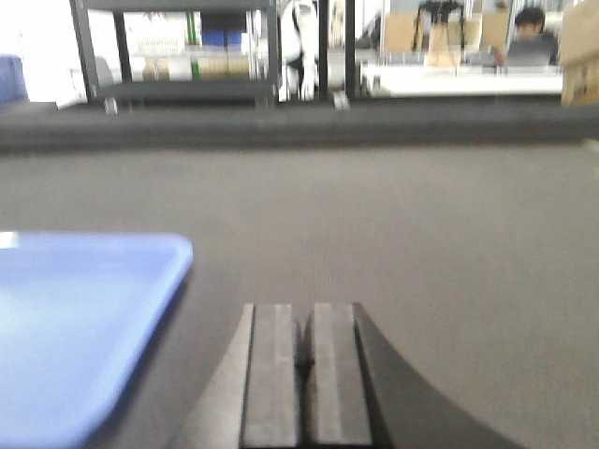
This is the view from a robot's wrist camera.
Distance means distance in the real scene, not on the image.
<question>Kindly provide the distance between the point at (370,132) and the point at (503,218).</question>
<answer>41 centimeters</answer>
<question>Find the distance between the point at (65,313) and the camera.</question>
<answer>41 centimeters</answer>
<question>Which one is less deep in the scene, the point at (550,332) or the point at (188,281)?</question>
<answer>the point at (550,332)</answer>
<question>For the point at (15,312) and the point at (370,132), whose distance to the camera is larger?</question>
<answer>the point at (370,132)</answer>
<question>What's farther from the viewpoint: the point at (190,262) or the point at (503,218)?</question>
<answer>the point at (503,218)</answer>
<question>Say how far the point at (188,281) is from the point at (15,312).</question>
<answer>15 centimeters</answer>
